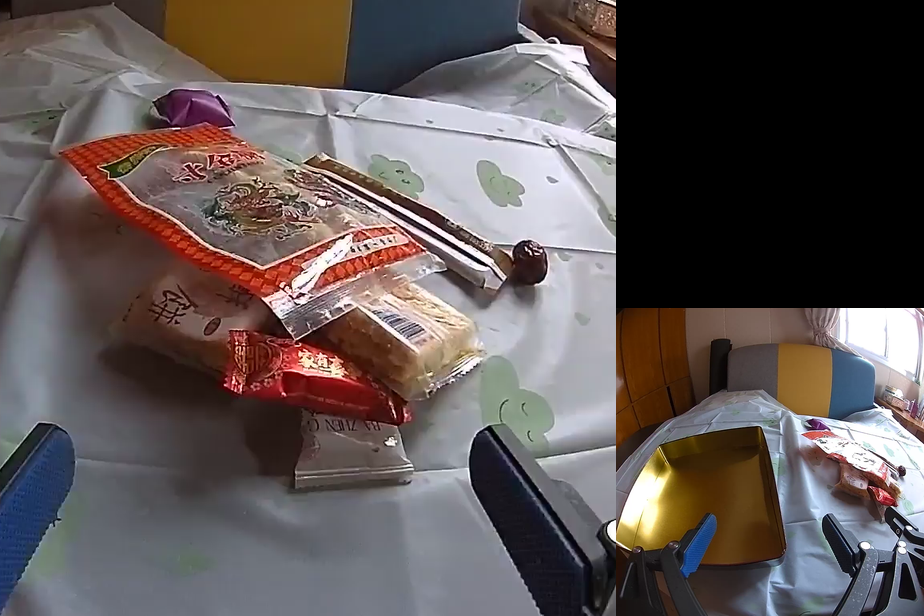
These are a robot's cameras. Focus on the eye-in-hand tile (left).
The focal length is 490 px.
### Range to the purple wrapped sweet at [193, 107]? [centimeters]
37.2 centimeters

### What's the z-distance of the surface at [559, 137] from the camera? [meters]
0.481 meters

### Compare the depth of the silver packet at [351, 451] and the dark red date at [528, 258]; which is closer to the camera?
The silver packet

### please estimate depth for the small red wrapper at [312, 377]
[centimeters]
19.8 centimeters

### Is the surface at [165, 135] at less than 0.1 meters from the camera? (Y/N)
N

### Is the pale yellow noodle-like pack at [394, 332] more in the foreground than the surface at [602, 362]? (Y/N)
Y

